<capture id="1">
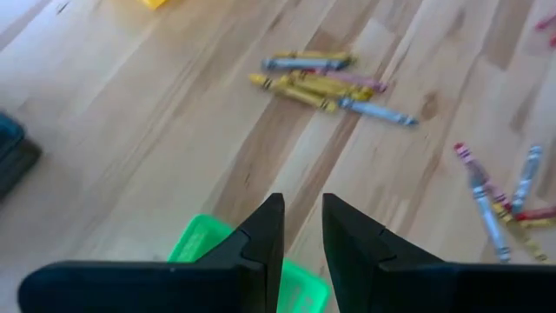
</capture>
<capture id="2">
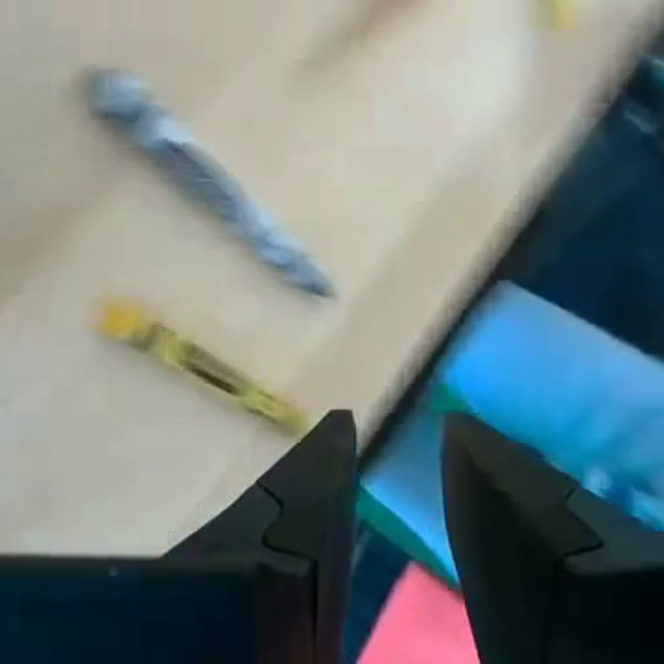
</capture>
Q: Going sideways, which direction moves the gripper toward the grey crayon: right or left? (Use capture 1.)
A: right
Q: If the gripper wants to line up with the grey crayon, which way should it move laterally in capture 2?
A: left
